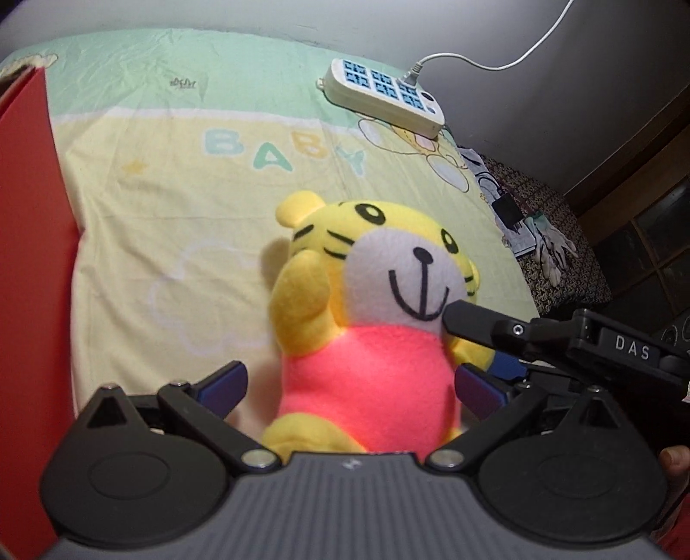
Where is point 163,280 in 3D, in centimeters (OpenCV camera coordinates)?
(-11.9, -0.4, 17.4)

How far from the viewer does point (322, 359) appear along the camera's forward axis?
0.138 metres

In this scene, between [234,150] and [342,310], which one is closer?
[342,310]

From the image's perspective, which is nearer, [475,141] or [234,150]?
[234,150]

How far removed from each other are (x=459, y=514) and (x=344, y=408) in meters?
0.091

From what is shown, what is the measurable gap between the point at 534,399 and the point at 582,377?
0.233 ft

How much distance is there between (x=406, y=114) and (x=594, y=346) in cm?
36.2

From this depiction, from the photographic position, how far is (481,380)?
0.367ft

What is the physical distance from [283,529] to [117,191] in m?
0.243

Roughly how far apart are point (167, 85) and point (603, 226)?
1.464m

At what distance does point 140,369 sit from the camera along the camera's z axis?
0.144 metres

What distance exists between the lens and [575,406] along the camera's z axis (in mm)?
72

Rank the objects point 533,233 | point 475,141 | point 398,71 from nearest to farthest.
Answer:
point 398,71
point 533,233
point 475,141

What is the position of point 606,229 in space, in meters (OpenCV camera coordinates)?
(1.045, -0.238, 1.021)

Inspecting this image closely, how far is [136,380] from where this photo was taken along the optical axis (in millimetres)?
140

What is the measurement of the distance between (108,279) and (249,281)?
0.314 feet

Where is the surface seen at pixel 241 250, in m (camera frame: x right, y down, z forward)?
(-0.077, -0.024, 0.208)

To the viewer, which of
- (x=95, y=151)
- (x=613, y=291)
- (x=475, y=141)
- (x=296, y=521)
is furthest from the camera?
(x=613, y=291)

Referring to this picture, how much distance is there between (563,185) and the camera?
1.017 meters

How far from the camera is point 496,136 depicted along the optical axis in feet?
2.406

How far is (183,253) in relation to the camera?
0.188 m

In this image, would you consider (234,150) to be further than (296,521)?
Yes

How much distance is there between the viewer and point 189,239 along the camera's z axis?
19.4 cm
